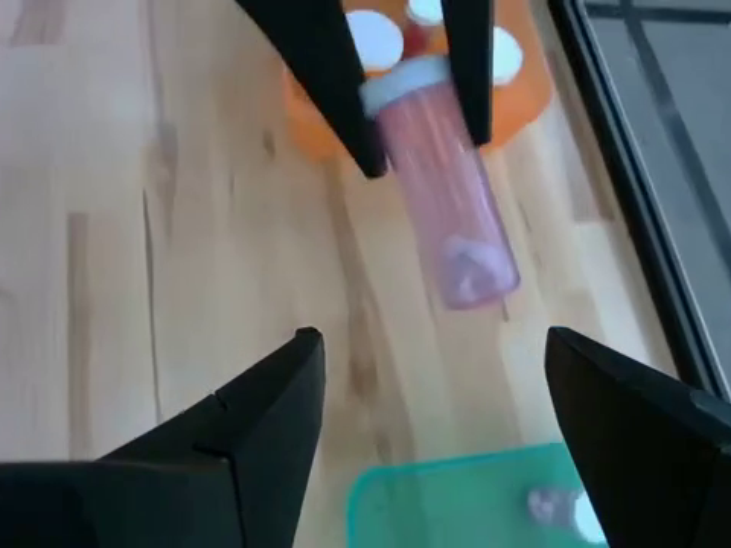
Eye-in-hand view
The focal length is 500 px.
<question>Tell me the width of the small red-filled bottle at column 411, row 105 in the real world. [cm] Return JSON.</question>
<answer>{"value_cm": 2.1}</answer>
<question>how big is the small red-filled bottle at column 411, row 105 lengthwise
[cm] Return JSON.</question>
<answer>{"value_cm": 6.1}</answer>
